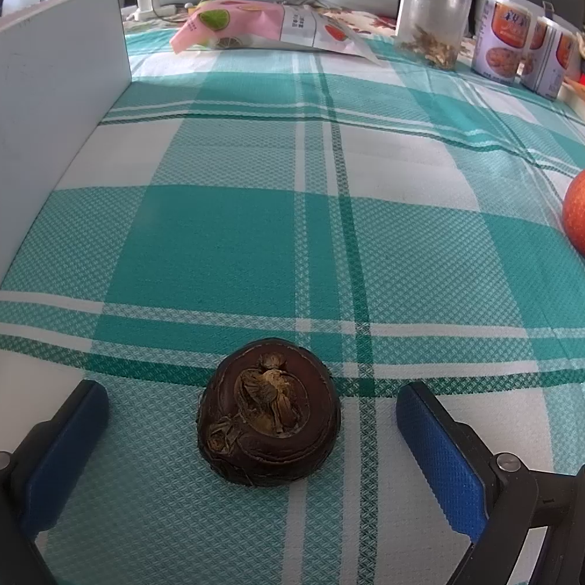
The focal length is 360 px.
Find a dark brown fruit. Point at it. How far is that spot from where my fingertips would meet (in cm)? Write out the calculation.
Where the fingertips would meet: pixel (247, 379), depth ≈ 13.1 cm
Dark brown fruit: pixel (270, 403), depth ≈ 8.9 cm
Forward = object depth - fingertip depth = 8.9 - 13.1 = -4.2 cm
Right of the fingertips ≈ 0.6 cm
Down from the fingertips ≈ -0.5 cm
Total distance = sqrt(forward^2 + right^2 + down^2) = sqrt((-4.2)^2 + 0.6^2 + (-0.5)^2) = 4.3 cm
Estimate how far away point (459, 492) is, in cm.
6.4
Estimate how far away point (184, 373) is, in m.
0.114
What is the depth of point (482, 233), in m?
0.151
